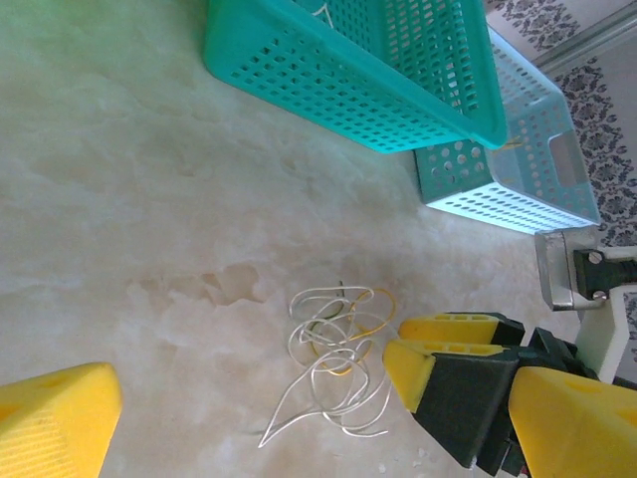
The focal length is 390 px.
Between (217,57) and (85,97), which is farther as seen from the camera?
(217,57)

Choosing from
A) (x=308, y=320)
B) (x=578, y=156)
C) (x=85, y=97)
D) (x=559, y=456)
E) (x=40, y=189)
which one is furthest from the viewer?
(x=578, y=156)

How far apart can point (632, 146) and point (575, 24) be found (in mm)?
233

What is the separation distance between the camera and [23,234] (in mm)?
188

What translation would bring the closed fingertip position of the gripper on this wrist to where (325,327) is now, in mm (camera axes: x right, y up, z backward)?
(10, -28, -195)

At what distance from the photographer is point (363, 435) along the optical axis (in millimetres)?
284

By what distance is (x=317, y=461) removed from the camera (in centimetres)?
25.5

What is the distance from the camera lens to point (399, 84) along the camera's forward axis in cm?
23.8

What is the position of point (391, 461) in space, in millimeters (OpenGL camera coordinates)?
(60, -166, -294)

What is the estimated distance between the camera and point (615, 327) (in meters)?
0.180

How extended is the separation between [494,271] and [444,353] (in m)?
0.311

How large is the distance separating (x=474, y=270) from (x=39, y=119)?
0.415 meters

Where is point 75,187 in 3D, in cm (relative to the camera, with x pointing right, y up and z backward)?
(-12.7, 2.9, -20.8)

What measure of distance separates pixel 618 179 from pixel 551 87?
231mm

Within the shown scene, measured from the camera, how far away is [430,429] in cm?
19.7

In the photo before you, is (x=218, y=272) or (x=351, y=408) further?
(x=351, y=408)

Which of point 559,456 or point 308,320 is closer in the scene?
point 559,456

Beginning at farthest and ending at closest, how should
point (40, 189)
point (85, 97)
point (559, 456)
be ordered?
point (85, 97) > point (40, 189) > point (559, 456)

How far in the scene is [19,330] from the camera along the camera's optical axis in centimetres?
17.8

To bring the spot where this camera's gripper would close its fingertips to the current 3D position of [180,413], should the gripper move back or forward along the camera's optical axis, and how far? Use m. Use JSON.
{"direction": "forward", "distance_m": 0.118}

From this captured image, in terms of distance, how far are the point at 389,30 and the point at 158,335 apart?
0.390m

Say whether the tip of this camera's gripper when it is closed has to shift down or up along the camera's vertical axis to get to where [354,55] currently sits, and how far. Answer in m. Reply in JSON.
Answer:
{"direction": "up", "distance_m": 0.138}

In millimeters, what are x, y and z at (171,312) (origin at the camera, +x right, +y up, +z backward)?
(-80, -40, -223)

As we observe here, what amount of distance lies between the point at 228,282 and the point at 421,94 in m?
0.173

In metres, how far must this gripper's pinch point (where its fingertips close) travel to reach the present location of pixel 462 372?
0.122

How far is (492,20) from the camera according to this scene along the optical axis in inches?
25.53

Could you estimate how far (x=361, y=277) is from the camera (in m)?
0.326
